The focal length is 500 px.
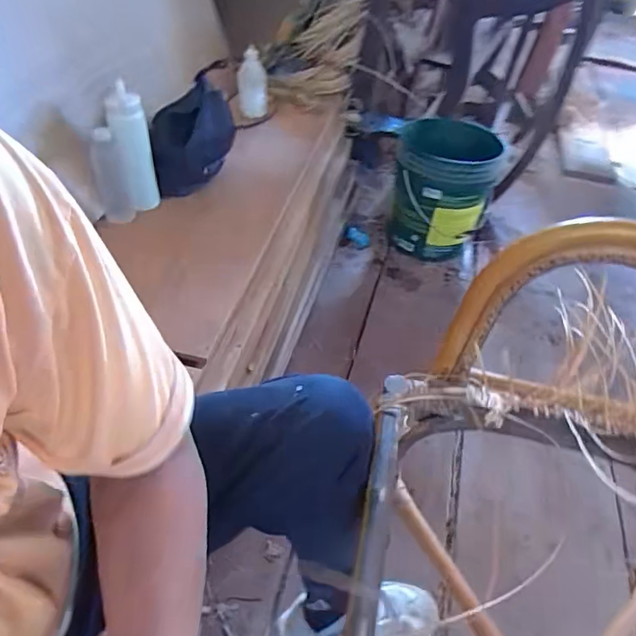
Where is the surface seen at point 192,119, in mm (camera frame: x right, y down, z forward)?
(-245, -387, 968)

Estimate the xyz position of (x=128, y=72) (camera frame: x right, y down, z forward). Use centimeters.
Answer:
(-44.9, -58.2, 117.3)

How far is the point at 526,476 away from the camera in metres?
1.00

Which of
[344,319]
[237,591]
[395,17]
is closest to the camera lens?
[237,591]

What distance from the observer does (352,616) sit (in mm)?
457

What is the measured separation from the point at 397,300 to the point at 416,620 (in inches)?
32.02

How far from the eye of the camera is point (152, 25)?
3.699 feet

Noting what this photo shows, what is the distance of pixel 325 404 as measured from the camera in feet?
1.62

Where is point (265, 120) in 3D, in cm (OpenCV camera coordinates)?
(-14.9, -55.6, 139.9)

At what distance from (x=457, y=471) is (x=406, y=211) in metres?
0.74

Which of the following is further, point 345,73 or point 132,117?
point 345,73

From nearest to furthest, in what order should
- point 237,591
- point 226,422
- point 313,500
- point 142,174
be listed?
point 226,422
point 313,500
point 237,591
point 142,174

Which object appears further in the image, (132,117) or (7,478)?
(132,117)

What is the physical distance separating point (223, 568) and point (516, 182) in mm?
1533

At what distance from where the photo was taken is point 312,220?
4.081 feet

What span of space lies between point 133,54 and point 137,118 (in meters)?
0.37

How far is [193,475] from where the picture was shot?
1.208 feet

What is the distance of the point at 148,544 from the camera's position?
1.155 feet

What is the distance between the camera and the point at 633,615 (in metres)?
0.69

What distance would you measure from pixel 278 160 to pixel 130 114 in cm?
53.3

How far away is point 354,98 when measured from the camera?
1505 millimetres

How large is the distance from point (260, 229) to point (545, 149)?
1.49 metres

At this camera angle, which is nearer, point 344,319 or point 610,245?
point 610,245
